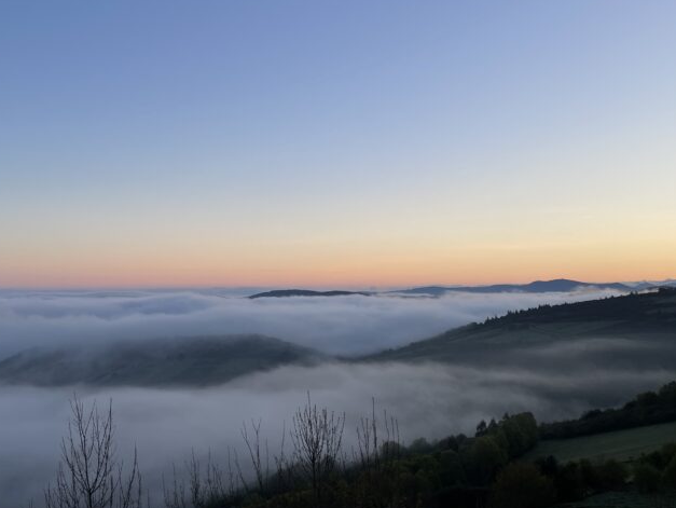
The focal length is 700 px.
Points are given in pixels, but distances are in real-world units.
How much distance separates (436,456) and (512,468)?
587 inches

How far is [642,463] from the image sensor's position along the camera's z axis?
4164 centimetres

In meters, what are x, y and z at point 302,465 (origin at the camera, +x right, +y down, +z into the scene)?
(-1.35, 7.67, 25.54)

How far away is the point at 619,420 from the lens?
69.5m

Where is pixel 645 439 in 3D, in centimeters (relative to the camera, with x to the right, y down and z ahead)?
(2339, 1426, 5644)

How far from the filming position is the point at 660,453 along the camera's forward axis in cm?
4454

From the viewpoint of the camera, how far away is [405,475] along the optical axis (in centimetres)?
4484

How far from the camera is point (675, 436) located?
5412 centimetres

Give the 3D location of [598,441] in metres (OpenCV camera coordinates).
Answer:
(21.98, 15.98, 62.17)

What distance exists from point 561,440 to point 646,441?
13.8m

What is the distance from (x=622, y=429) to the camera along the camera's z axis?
66601 mm

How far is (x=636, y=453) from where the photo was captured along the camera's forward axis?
49799 mm

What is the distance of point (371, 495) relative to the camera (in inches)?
1017

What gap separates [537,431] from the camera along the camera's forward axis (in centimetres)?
7156

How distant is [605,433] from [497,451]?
46.7 feet
